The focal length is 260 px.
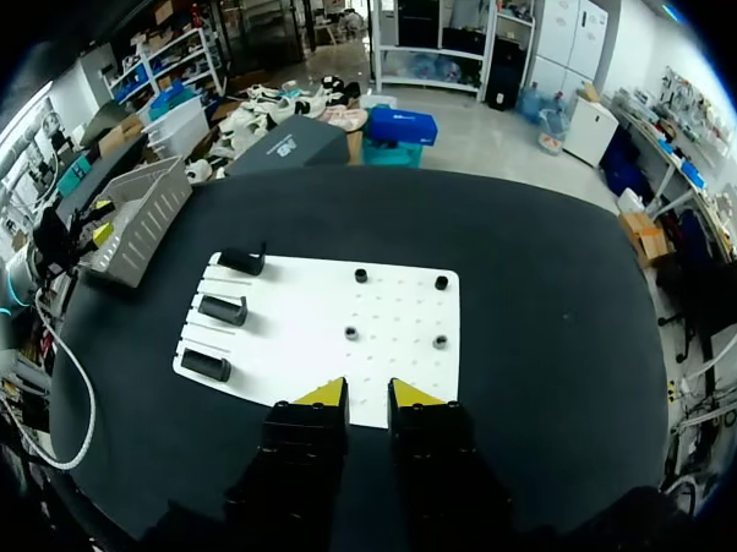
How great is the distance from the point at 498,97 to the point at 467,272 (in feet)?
9.56

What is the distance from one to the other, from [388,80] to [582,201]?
112.35 inches

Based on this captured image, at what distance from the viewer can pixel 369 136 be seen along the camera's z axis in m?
1.16

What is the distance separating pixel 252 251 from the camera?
0.30m

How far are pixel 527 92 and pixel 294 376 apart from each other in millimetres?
3141

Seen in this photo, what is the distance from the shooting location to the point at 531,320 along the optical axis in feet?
0.77

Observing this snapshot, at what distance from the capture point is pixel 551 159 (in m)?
1.66

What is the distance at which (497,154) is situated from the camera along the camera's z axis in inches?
65.54

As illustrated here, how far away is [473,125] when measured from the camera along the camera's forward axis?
6.289ft

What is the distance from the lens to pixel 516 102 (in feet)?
6.79

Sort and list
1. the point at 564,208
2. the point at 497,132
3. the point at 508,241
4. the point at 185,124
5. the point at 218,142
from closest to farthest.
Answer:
1. the point at 508,241
2. the point at 564,208
3. the point at 218,142
4. the point at 185,124
5. the point at 497,132

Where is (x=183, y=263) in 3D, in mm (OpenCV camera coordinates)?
(-266, -19, 302)

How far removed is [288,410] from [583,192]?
7.625 feet

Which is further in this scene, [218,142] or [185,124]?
[185,124]

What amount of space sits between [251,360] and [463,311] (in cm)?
21.5

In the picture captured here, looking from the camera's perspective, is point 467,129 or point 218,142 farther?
point 467,129

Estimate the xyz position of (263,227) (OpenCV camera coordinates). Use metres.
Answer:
(-0.139, -0.066, 0.321)

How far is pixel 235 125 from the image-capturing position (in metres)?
0.99

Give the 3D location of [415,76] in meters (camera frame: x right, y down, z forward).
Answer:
(0.532, -2.280, 2.263)

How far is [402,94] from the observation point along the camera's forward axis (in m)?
2.31

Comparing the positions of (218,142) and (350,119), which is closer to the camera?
(350,119)

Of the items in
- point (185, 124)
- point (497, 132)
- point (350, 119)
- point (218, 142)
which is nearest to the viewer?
point (350, 119)

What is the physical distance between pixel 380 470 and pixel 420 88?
3.32m
